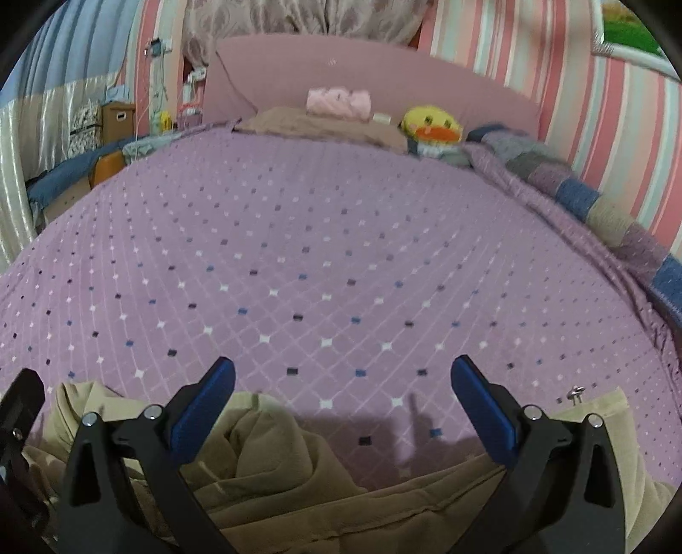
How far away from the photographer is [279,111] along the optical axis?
94.7 centimetres

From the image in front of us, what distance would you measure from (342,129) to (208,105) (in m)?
0.772

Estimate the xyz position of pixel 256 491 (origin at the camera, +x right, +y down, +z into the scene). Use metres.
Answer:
(-0.046, 0.111, 0.100)

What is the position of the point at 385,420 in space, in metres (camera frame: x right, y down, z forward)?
(0.029, 0.095, 0.158)

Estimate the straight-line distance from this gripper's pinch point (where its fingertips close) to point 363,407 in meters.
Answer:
0.062

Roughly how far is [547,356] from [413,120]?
3.709ft

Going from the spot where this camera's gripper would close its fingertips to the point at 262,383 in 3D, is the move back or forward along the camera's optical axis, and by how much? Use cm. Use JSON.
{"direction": "forward", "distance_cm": 3.7}

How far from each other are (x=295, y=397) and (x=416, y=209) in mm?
386

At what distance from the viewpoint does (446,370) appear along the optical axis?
0.195m

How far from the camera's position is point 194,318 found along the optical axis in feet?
0.645

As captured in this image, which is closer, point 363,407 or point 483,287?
point 363,407

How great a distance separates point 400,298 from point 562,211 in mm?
744

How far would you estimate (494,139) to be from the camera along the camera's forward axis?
36.94 inches

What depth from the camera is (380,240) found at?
13.25 inches

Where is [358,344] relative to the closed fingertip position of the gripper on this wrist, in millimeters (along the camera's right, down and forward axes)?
(11, 14, 77)

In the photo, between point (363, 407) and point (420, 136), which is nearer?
point (363, 407)

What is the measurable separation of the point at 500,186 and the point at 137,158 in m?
1.670

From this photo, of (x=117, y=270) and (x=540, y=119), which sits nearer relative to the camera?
(x=117, y=270)

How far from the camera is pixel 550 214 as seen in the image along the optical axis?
0.595 metres

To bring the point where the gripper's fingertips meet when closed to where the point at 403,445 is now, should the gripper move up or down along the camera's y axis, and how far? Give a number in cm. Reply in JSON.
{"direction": "down", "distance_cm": 7.2}

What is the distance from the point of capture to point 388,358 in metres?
0.199

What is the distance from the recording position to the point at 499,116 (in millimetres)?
1044

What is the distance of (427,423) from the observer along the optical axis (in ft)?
0.518

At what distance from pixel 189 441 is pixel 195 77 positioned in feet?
5.216

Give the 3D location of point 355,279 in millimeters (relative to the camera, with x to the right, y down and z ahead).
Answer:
(13, -1, 267)

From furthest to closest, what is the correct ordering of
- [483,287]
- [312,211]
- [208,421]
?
[312,211], [483,287], [208,421]

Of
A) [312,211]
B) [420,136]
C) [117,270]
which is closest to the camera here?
[117,270]
